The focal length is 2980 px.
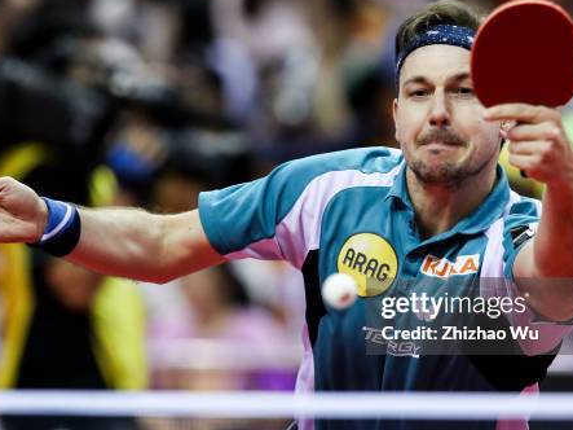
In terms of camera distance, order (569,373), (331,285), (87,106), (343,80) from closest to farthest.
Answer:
(331,285) < (569,373) < (87,106) < (343,80)

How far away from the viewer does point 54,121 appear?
14302mm

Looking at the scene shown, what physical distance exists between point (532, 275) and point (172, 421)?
5.70 ft

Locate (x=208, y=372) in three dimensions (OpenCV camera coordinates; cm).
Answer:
(-31, 62, 1172)

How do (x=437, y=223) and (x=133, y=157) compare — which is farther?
(x=133, y=157)

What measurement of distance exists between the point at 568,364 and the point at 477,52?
3373mm

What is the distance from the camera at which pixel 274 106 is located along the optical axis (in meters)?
20.0

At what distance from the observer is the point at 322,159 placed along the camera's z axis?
8.38m

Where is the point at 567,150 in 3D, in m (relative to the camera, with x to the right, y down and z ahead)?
(0.63, -0.14, 6.64)

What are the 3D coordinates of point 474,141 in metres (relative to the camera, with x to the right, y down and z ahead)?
(0.49, -0.19, 7.73)

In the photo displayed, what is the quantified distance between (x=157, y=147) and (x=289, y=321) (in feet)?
4.47

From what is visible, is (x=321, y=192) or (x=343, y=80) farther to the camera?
(x=343, y=80)

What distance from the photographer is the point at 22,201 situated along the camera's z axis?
7920 millimetres

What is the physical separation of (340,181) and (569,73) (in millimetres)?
1326

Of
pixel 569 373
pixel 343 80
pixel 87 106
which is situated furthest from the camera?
pixel 343 80

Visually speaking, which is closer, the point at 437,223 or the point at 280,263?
the point at 437,223

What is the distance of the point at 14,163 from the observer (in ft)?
46.3

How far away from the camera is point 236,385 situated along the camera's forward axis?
35.1ft

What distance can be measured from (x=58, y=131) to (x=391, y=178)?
6169 mm

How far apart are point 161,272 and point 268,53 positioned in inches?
512

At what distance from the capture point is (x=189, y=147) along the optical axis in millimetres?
16941

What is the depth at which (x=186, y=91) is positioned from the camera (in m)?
19.6

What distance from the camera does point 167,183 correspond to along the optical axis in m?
16.7
